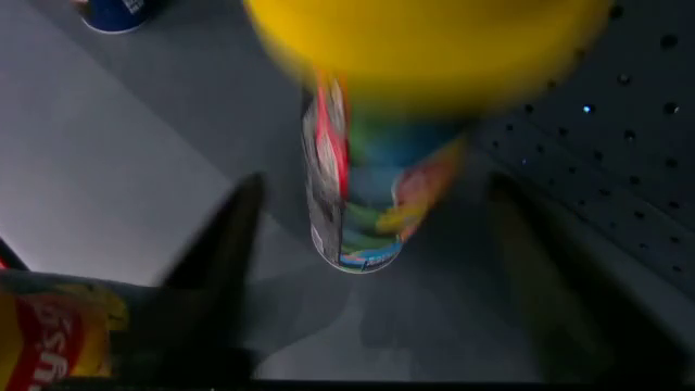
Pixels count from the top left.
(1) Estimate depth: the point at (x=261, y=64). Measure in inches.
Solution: 12.5 in
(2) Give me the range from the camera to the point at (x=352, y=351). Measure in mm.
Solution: 235 mm
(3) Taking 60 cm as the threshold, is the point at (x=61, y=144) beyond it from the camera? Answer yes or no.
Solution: no
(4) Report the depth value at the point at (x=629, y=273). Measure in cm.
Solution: 25.1 cm
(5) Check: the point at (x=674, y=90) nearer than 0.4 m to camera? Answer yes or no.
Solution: yes
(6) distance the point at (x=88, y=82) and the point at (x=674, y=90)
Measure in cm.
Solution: 40.8 cm
